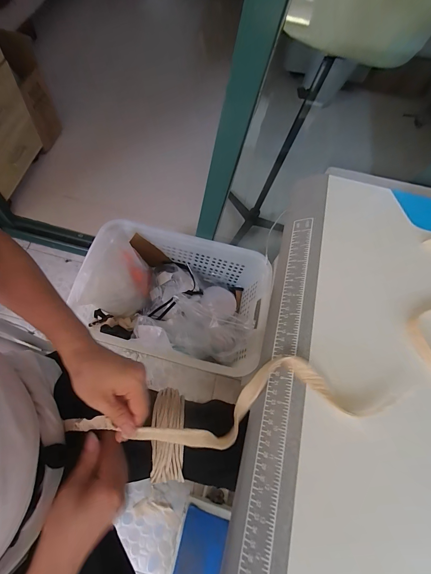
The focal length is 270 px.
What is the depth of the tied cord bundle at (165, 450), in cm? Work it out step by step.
Edge pixels: (167, 387), (167, 482)
Physical size ≈ 14.6 cm
Size in pixels = 482 − 387 = 95 px
Distance from the camera = focal length × physical size ÷ size in pixels = 270 × 14.6 ÷ 95 = 41.5 cm
